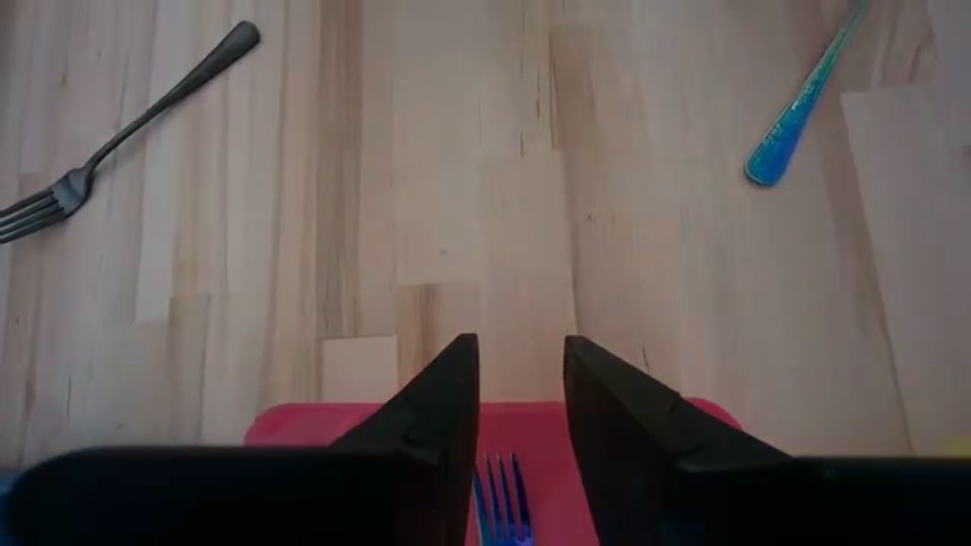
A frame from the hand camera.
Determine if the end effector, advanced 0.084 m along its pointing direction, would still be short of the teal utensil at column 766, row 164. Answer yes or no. Yes
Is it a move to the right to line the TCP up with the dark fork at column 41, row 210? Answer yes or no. No
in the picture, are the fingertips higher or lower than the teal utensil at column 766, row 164 Lower
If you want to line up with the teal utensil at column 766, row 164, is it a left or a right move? Right
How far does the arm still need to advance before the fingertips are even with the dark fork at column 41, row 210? Roughly 204 mm
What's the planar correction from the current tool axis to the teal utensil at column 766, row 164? Right: 127 mm, up: 26 mm
